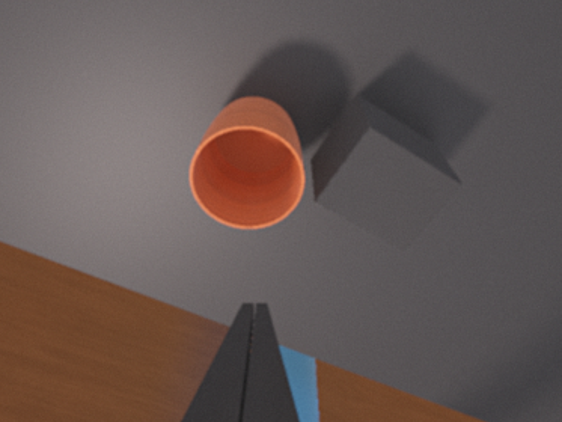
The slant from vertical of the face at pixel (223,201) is 2°.
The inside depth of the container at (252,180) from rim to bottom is 6.7 cm.
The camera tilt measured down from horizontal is 60°.
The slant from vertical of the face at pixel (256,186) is 6°.
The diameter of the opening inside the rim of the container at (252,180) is 6.3 cm.
